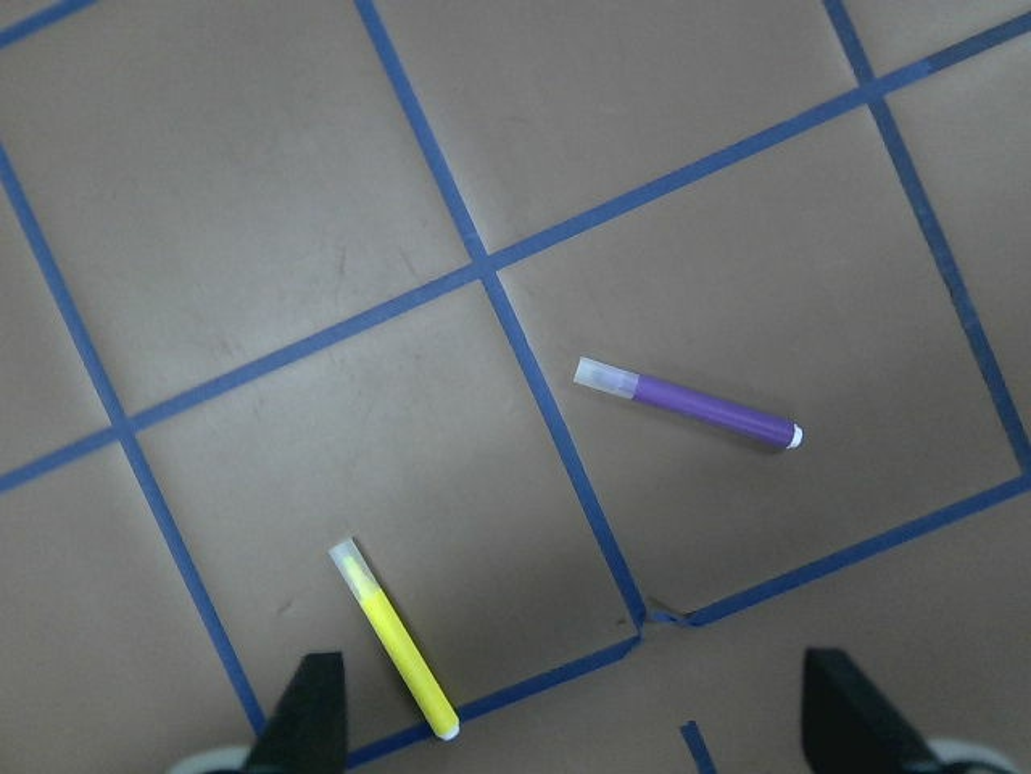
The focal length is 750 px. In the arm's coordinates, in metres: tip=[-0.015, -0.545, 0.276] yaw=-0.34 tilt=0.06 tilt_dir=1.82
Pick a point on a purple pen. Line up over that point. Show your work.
Purple pen: at (778, 431)
Where the gripper would land: (557, 462)
Gap right in the image: about 0.125 m
Gap up in the image: about 0.019 m
Image right, in the arm's axes = (cos(yaw), sin(yaw)) = (cos(-0.34), sin(-0.34)) = (0.943, -0.333)
Image up, in the arm's axes = (-sin(yaw), cos(yaw)) = (0.333, 0.943)
Move = gap right * image right + gap up * image up = 0.125 * (0.943, -0.333) + 0.019 * (0.333, 0.943) = (0.124, -0.024) m
Goal = tip + move = (-0.015, -0.545) + (0.124, -0.024) = (0.109, -0.569) m
Length of the move = sqrt(0.124^2 + (-0.024)^2) = 0.126 m
Lined up before the move (within 0.02 m)? 0.126 >= 0.02, so no
